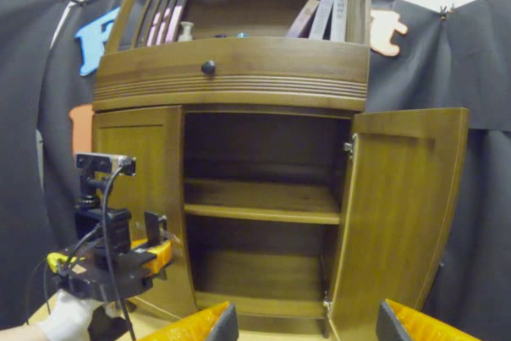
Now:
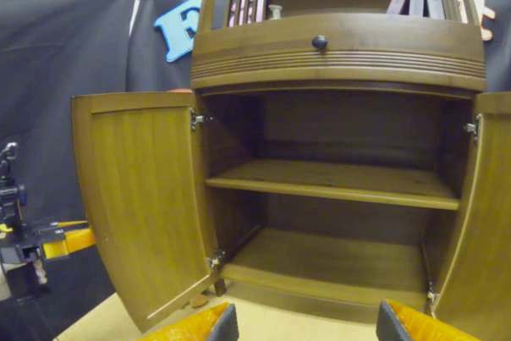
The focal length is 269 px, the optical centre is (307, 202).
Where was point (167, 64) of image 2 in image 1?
[80, 78]
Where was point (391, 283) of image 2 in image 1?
[291, 295]
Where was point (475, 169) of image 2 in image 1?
[350, 186]
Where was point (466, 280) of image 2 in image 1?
[351, 289]
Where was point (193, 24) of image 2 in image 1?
[108, 38]
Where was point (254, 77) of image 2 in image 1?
[148, 101]
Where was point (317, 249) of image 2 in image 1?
[217, 264]
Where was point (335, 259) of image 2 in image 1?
[234, 273]
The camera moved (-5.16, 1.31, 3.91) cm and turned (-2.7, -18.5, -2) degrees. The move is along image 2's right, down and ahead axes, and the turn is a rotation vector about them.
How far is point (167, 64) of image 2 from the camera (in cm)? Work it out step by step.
In image 1: (80, 78)
Lens distortion: too large to triangulate
Estimated depth ≈ 84.3 cm
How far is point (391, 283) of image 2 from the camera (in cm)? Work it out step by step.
In image 1: (291, 295)
Lens distortion: too large to triangulate
Estimated depth ≈ 64.3 cm
